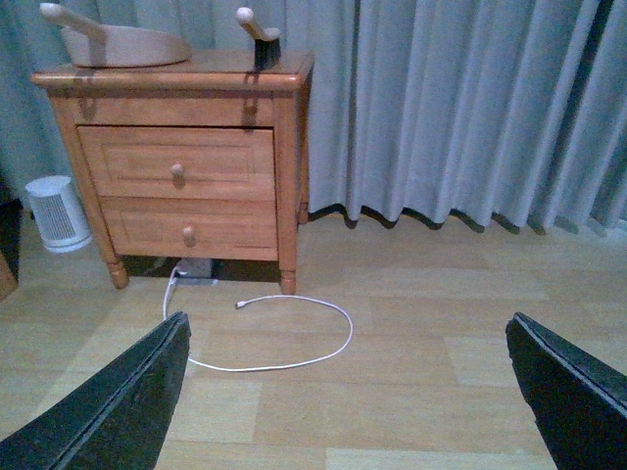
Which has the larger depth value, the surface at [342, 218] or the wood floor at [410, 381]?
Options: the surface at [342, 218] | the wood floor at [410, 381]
the surface at [342, 218]
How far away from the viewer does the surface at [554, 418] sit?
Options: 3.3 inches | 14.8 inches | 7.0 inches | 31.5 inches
3.3 inches
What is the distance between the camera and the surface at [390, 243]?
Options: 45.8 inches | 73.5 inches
45.8 inches
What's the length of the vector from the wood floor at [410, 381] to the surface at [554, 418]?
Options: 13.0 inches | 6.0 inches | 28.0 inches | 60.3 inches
28.0 inches
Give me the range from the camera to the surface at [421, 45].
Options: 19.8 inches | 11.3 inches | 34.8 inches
34.8 inches
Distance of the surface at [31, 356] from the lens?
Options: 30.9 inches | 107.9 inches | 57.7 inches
30.9 inches
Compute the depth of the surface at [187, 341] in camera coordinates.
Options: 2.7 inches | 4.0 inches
4.0 inches
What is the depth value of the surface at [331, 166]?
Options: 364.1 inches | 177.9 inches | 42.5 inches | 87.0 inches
42.5 inches
